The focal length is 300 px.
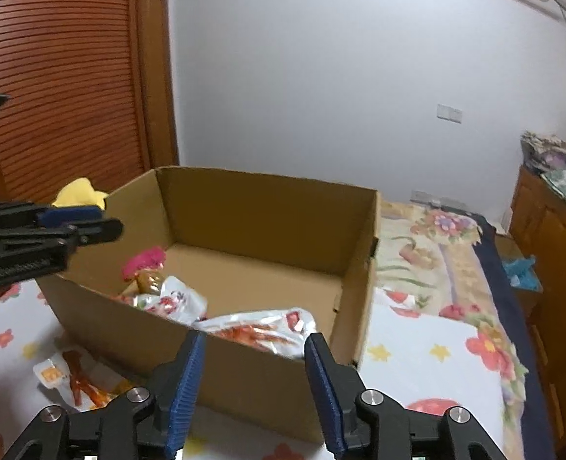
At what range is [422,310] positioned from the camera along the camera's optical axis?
72.5cm

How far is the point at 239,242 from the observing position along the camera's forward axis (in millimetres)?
414

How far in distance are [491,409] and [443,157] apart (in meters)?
1.897

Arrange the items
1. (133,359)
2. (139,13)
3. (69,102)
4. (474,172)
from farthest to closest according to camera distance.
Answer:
(474,172) > (139,13) > (69,102) > (133,359)

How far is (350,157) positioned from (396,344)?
71.88 inches

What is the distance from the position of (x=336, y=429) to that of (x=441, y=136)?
2.042m

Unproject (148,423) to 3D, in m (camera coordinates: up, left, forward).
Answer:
(-0.050, 0.034, 0.061)

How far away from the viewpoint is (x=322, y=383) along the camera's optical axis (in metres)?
0.086

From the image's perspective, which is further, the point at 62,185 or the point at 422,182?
the point at 422,182

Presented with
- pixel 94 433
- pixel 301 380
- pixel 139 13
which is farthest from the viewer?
pixel 139 13

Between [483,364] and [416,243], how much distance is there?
83.1cm

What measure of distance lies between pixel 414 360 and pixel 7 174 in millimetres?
1041

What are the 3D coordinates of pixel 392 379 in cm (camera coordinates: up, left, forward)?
(-14.1, -10.9, 25.2)

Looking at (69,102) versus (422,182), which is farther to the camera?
(422,182)

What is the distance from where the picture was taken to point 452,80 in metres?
1.504

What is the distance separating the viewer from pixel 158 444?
2.14 inches

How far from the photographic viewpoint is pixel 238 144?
2159mm

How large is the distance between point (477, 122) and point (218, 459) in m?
2.106

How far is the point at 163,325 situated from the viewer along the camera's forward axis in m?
0.162

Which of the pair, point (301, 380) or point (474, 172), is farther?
point (474, 172)

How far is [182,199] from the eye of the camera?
412 mm

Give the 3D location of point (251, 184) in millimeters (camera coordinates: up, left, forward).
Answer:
(56, 39, 370)

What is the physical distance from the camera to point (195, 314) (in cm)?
27.5
